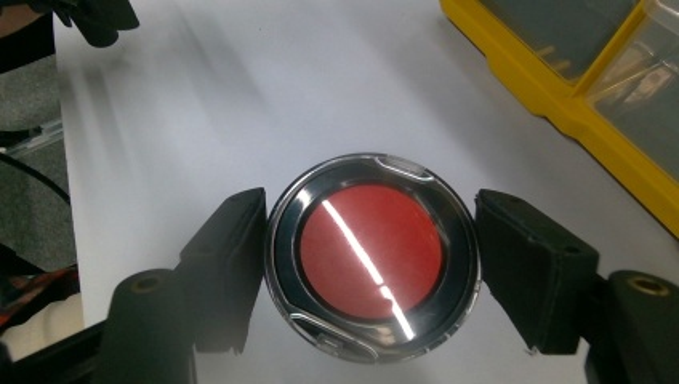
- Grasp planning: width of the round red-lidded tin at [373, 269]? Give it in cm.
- Approx. 5.1 cm
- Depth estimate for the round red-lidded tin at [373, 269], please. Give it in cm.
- Approx. 8.2 cm
